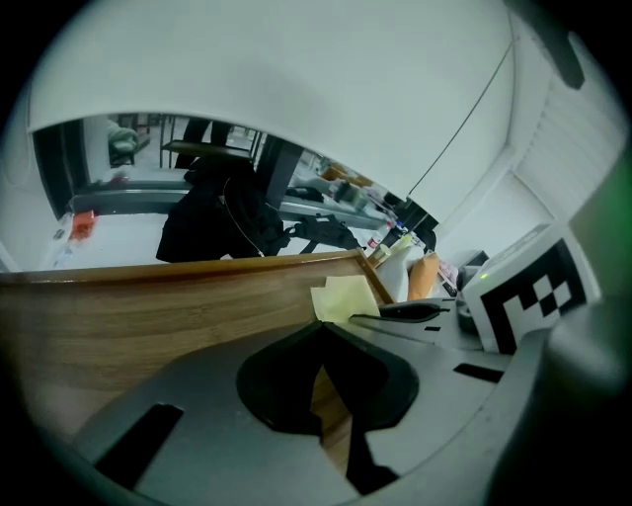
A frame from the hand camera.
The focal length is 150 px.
Operator: In terms of depth, which comes first from the camera: point (421,203) or point (441,149)?
(A) point (421,203)
(B) point (441,149)
Robot: (B) point (441,149)
Operator: In terms of depth, which comes first from the camera: point (421,201) or point (455,254)?
(A) point (455,254)
(B) point (421,201)
Robot: (B) point (421,201)
Operator: In terms of depth, which comes first from the camera: point (434,247) or point (330,198)?
(A) point (330,198)
(B) point (434,247)
Robot: (A) point (330,198)
Operator: Tell me the distance from the viewpoint to point (265,233).
(A) 0.242 meters
(B) 0.112 meters
(C) 0.052 meters
(D) 0.524 meters
Robot: (D) 0.524 meters
